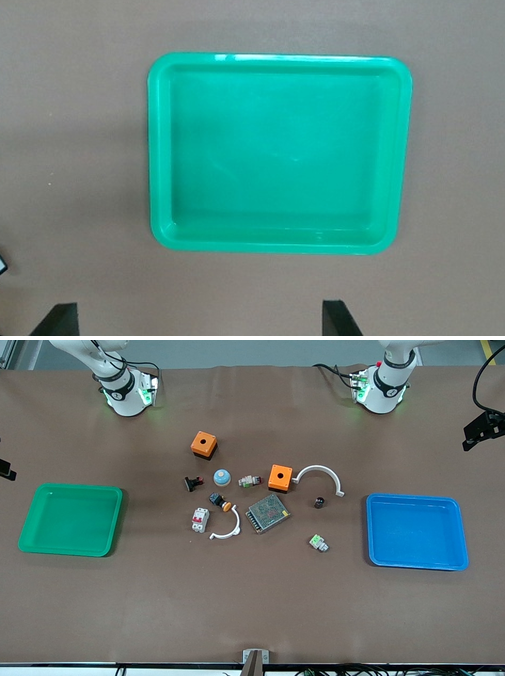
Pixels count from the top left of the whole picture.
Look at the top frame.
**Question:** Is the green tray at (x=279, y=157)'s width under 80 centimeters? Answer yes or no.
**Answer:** yes

